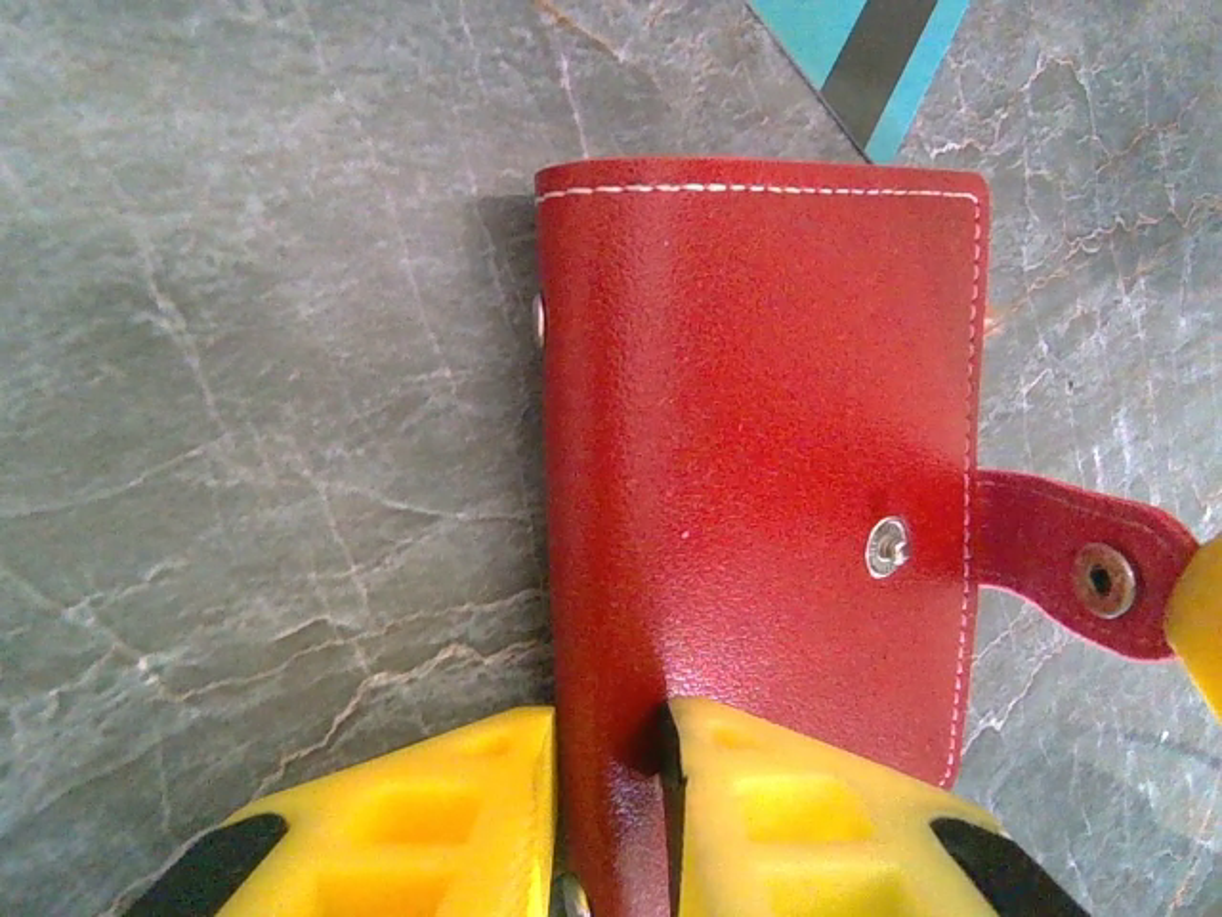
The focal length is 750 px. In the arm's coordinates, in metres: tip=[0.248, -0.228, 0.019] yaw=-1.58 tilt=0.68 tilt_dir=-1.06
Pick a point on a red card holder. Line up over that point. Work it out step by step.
Red card holder: pixel (766, 325)
Where the gripper would land: (611, 738)
Gap right in the picture ≈ 0.017 m
Gap up in the picture ≈ 0.051 m
Picture right, in the arm's axes = (cos(yaw), sin(yaw)) = (cos(-1.58), sin(-1.58)) = (-0.009, -1.000)
Picture up, in the arm's axes = (-sin(yaw), cos(yaw)) = (1.000, -0.009)
Move = gap right × picture right + gap up × picture up = 0.017 × (-0.009, -1.000) + 0.051 × (1.000, -0.009) = (0.051, -0.017) m
Target = tip + move = (0.248, -0.228) + (0.051, -0.017) = (0.299, -0.245) m
Length of the move = √(0.051² + (-0.017)²) = 0.054 m
Already lined up (within 0.02 m)? 0.054 ≥ 0.02, so no
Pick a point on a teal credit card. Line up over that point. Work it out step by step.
Teal credit card: pixel (871, 56)
Where the gripper would land: (611, 738)
Gap right in the picture ≈ 0.054 m
Gap up in the picture ≈ 0.093 m
Picture right, in the arm's axes = (cos(yaw), sin(yaw)) = (cos(-1.58), sin(-1.58)) = (-0.009, -1.000)
Picture up, in the arm's axes = (-sin(yaw), cos(yaw)) = (1.000, -0.009)
Move = gap right × picture right + gap up × picture up = 0.054 × (-0.009, -1.000) + 0.093 × (1.000, -0.009) = (0.093, -0.055) m
Target = tip + move = (0.248, -0.228) + (0.093, -0.055) = (0.341, -0.283) m
Length of the move = √(0.093² + (-0.055)²) = 0.108 m
Already lined up (within 0.02 m)? 0.108 ≥ 0.02, so no
